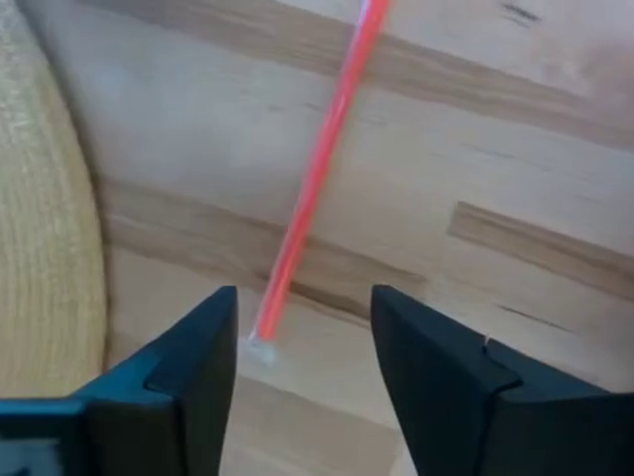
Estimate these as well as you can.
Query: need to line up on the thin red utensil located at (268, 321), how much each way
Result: left by 1.2 cm; down by 3.1 cm
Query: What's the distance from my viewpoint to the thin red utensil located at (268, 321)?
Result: 16.2 cm
